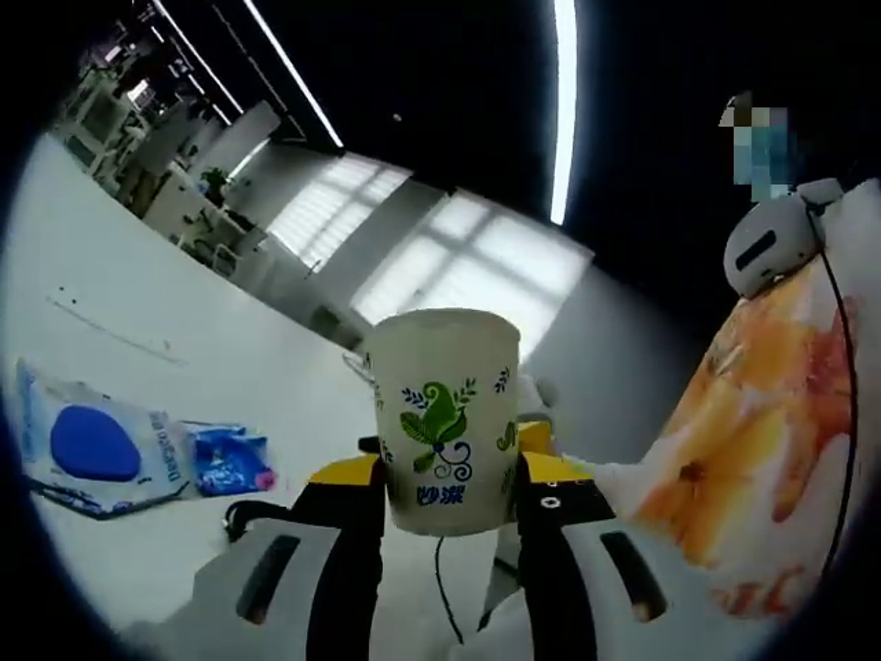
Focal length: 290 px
Operator: If the blue plastic packet at (230, 467) were moved halfway toward the white paper cup, would it then be right of the white paper cup in the camera's view?
Robot: No.
Operator: Considering only the blue plastic packet at (230, 467) and the white paper cup, is the blue plastic packet at (230, 467) in the background or the foreground?
Robot: The background.
Operator: Suppose the white paper cup and the blue plastic packet at (230, 467) switched positions. On which side of the white paper cup would the blue plastic packet at (230, 467) then be, left or right?
Robot: Right.
Operator: If the photo were flipped upside down, which of the blue plastic packet at (230, 467) or the white paper cup would end up nearer the top edge?
Robot: The blue plastic packet.
Operator: A rangefinder aimed at the blue plastic packet at (230, 467) accidentally measured the white paper cup instead. Is the resulting reading for the blue plastic packet at (230, 467) too high or too low?
Robot: Too low.
